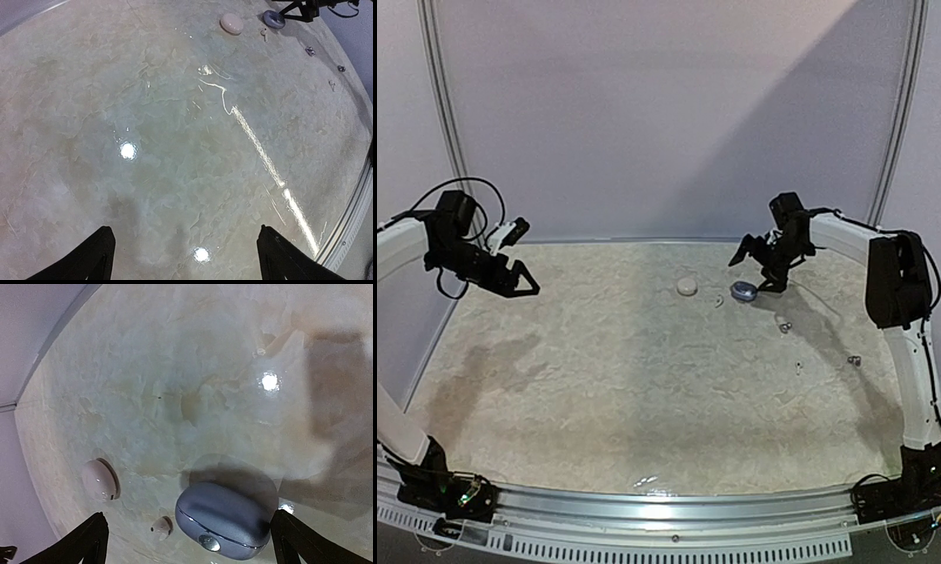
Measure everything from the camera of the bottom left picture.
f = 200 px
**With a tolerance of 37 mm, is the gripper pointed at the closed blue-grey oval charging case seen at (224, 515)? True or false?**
true

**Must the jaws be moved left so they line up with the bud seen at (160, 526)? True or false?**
true

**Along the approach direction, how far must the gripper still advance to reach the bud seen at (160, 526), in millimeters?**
about 44 mm

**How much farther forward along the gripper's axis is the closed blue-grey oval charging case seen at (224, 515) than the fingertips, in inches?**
about 0.2 in

